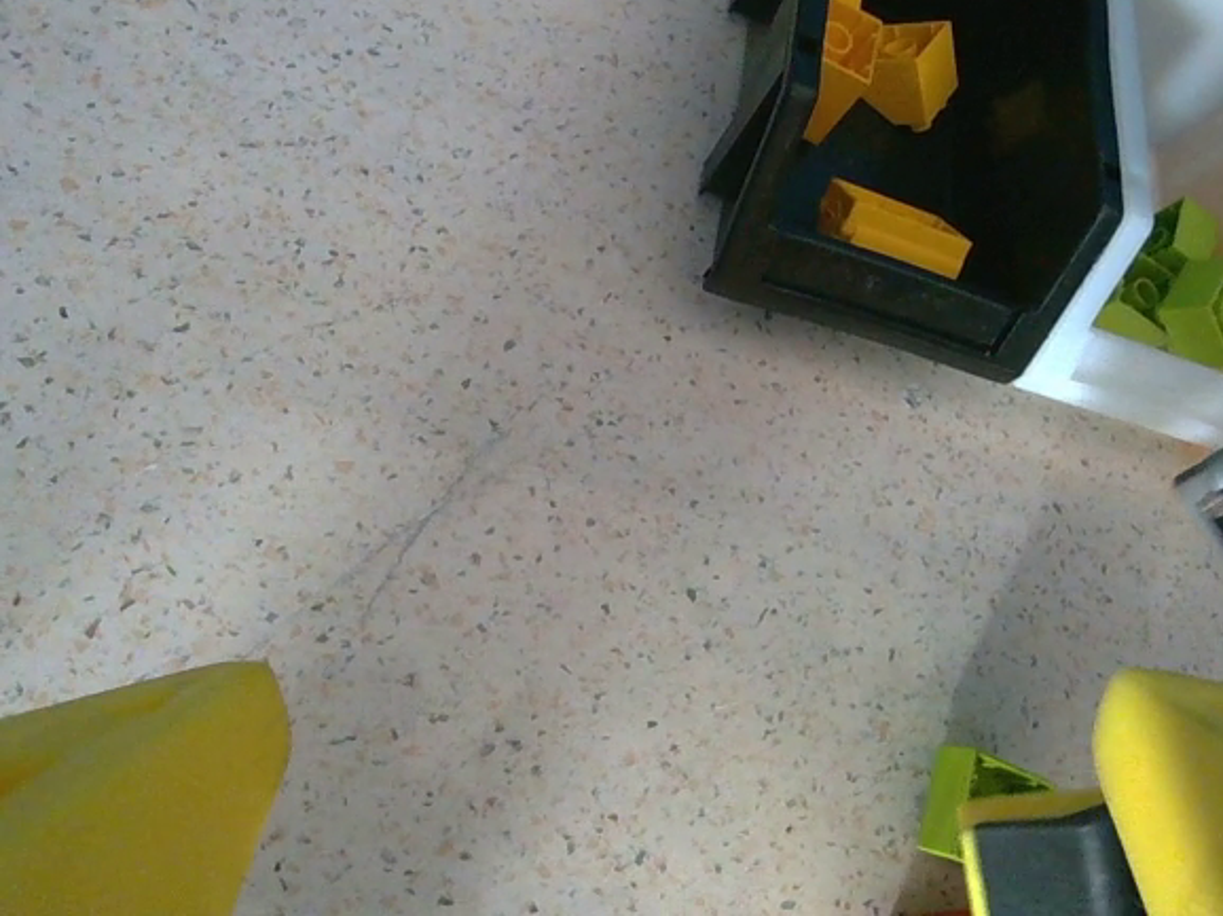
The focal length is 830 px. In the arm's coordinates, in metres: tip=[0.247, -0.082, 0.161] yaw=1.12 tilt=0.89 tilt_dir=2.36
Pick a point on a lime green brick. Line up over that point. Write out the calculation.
Lime green brick: at (965, 773)
Spot straight below the gripper: (485, 709)
Error right in the image ≈ 0.145 m
Error up in the image ≈ -0.018 m
Image right, in the arm's axes = (cos(yaw), sin(yaw)) = (cos(1.12), sin(1.12)) = (0.436, 0.900)
Image up, in the arm's axes = (-sin(yaw), cos(yaw)) = (-0.900, 0.436)
Move = error right · image right + error up · image up = 0.145 · (0.436, 0.900) + (-0.018) · (-0.900, 0.436) = (0.079, 0.123) m
New position = tip + move = (0.247, -0.082) + (0.079, 0.123) = (0.326, 0.041) m
Length of the move = √(0.079² + 0.123²) = 0.146 m
Lined up before the move (within 0.02 m)? 0.146 ≥ 0.02, so no
